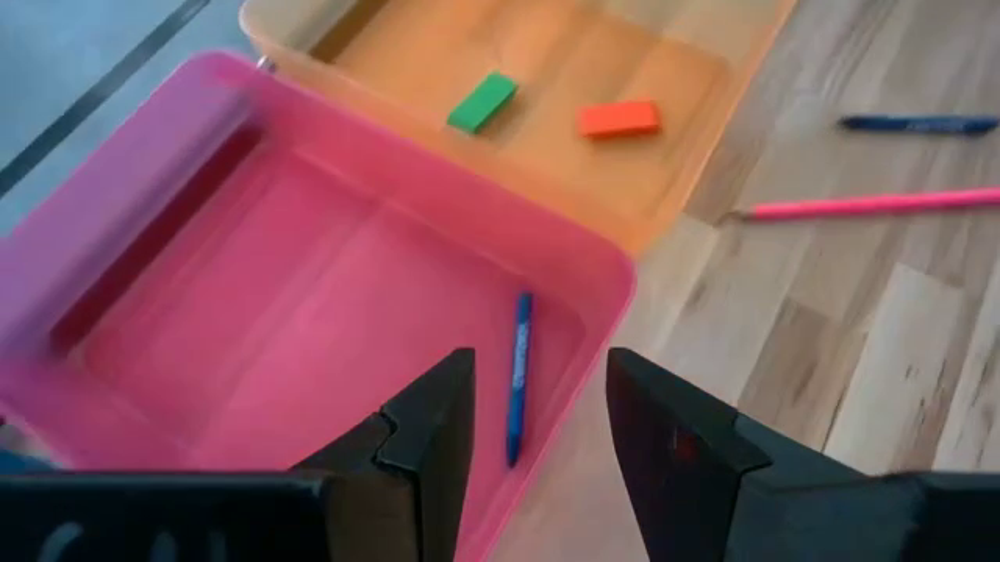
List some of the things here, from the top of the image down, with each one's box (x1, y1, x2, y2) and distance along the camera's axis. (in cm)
- orange plastic bin: [241, 0, 794, 254], 33.1 cm
- pink plastic bin: [0, 53, 634, 560], 28.6 cm
- green block: [447, 72, 517, 133], 31.1 cm
- orange block: [578, 101, 661, 137], 29.9 cm
- blue pen: [839, 116, 1000, 136], 29.3 cm
- pink pencil: [733, 187, 1000, 220], 27.9 cm
- blue pen: [506, 292, 533, 467], 26.2 cm

